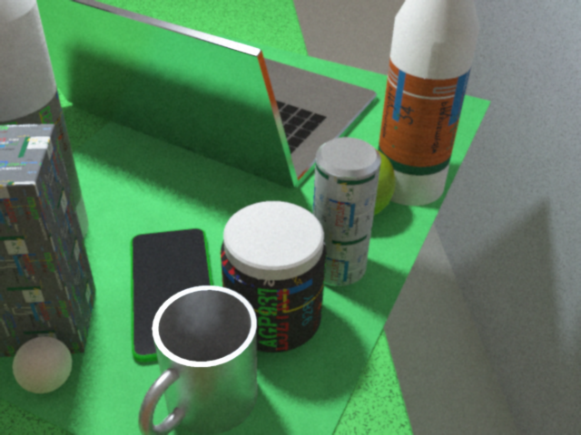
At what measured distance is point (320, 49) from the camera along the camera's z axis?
222.7 centimetres

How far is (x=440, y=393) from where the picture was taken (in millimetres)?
1236

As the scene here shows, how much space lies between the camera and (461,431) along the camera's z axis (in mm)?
1178

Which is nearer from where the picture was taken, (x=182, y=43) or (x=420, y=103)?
(x=182, y=43)

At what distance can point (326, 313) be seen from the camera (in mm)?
592

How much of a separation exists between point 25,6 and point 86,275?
22.0cm

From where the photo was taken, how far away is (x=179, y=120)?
71.6cm

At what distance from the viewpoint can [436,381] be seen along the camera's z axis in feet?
4.12

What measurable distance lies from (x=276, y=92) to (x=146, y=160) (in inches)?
7.65

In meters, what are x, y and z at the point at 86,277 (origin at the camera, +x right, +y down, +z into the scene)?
(-0.173, 0.051, 0.571)

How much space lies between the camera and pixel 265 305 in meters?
0.51

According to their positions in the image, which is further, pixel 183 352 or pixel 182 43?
pixel 182 43

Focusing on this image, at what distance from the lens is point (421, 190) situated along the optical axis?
2.268 ft

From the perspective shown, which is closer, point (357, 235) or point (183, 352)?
point (183, 352)

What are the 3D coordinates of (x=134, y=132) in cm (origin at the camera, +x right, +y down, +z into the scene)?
(-18.4, -10.0, 79.3)

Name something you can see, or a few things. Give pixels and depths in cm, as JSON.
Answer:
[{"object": "ball", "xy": [42, 364], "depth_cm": 49.9}, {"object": "jar", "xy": [277, 271], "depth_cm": 49.2}]

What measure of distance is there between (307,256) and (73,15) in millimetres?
340

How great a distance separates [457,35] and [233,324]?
31.2cm
